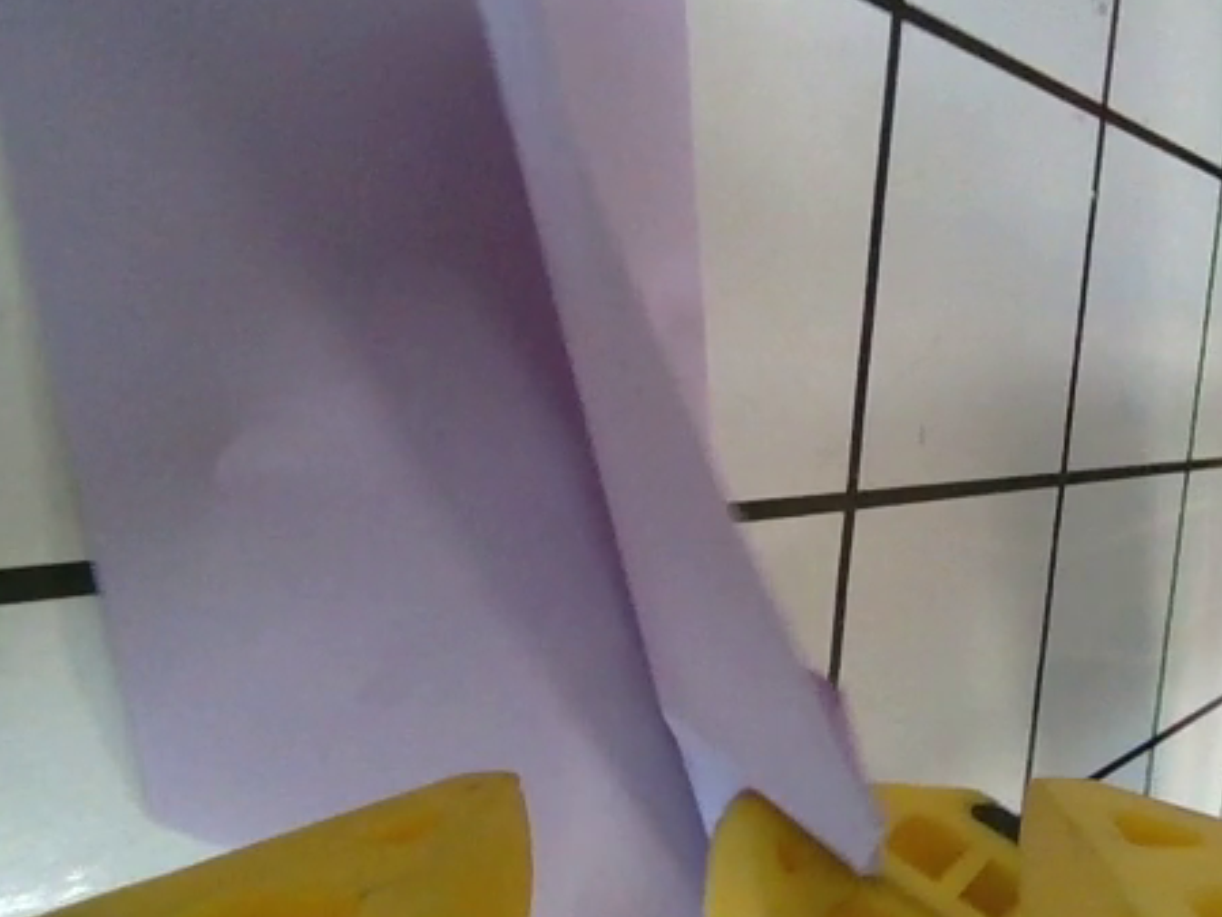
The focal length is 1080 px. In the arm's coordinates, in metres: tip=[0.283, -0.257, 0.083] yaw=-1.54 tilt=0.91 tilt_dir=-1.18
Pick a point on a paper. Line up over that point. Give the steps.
Paper: at (412, 540)
Spot straight below the gripper: (333, 635)
Error right in the picture: about 0.012 m
Error up in the picture: about 0.011 m
Picture right, in the arm's axes = (cos(yaw), sin(yaw)) = (cos(-1.54), sin(-1.54)) = (0.031, -1.000)
Picture up, in the arm's axes = (-sin(yaw), cos(yaw)) = (1.000, 0.031)
Move = error right * picture right + error up * picture up = 0.012 * (0.031, -1.000) + 0.011 * (1.000, 0.031) = (0.011, -0.012) m
New position = tip + move = (0.283, -0.257) + (0.011, -0.012) = (0.294, -0.269) m
Length of the move = sqrt(0.011^2 + (-0.012)^2) = 0.016 m
Lined up before moving (within 0.02 m)? 0.016 < 0.02, so yes
